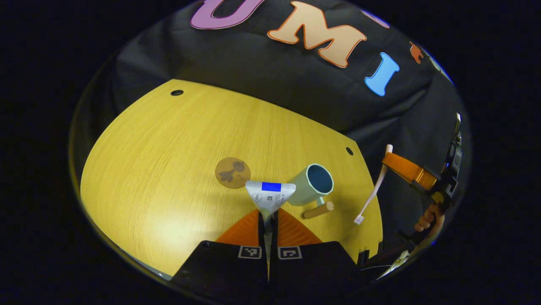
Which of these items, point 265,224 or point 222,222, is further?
point 222,222

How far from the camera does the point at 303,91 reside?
0.50m

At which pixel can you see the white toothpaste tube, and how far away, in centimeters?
(270, 195), 12.3 centimeters

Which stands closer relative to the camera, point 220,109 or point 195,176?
point 195,176

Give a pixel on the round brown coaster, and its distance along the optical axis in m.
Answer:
(232, 173), 0.299 m

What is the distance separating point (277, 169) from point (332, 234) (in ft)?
0.88

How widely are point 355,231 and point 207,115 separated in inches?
25.75

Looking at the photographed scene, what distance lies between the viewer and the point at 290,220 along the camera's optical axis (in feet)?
0.37

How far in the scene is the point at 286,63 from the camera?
397 millimetres

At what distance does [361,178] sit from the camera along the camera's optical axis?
52.8 centimetres

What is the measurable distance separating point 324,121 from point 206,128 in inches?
21.70

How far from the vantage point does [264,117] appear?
49.4 centimetres

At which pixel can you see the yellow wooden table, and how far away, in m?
(168, 148), 0.258 m

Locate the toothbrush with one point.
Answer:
(381, 177)

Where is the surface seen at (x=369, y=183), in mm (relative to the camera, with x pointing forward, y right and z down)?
(539, 501, 156)

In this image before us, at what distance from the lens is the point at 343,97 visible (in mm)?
496

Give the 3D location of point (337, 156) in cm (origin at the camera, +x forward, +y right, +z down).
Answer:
(55.0, 29.5, 0.3)

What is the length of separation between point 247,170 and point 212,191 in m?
0.10

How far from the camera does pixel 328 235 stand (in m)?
0.28

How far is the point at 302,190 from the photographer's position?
0.26 m

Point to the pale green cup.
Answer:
(313, 186)
